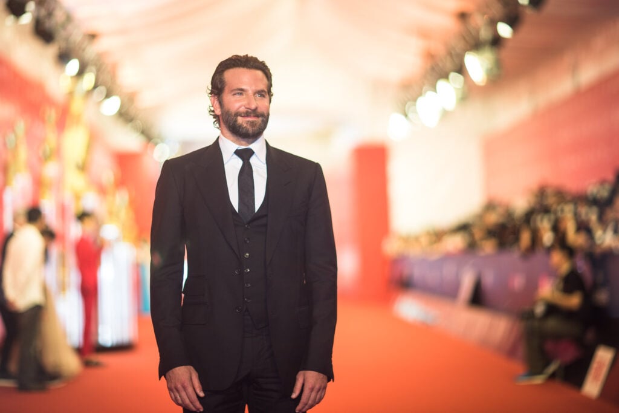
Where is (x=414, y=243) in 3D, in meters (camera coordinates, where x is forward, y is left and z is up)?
(10.96, -1.65, -0.58)

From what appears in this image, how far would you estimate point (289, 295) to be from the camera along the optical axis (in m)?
1.70

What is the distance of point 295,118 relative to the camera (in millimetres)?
14469

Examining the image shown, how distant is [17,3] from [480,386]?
4428mm

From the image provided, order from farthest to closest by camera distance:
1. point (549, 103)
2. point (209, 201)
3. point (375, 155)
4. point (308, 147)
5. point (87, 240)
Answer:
point (308, 147) > point (375, 155) > point (549, 103) > point (87, 240) > point (209, 201)

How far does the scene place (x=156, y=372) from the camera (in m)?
5.36

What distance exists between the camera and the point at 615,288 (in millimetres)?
4746

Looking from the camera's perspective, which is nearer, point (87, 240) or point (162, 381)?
point (162, 381)

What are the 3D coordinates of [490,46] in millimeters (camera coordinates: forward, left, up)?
(6855, -1779, 1574)

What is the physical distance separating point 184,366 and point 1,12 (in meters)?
5.87

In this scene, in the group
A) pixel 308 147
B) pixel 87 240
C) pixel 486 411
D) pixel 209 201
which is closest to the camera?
pixel 209 201

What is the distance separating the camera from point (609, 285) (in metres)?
4.84

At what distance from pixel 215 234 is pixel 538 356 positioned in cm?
400

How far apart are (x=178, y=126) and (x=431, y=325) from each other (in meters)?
7.02

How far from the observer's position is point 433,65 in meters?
8.44

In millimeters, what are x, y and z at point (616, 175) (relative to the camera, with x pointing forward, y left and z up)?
(6051, -2665, 273)

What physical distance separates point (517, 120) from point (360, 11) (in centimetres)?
329

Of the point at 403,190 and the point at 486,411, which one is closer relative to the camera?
the point at 486,411

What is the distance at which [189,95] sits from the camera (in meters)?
11.6

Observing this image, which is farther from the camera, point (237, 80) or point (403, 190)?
point (403, 190)

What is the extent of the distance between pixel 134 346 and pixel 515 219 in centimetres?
409

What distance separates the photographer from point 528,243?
597cm

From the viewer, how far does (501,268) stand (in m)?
6.96
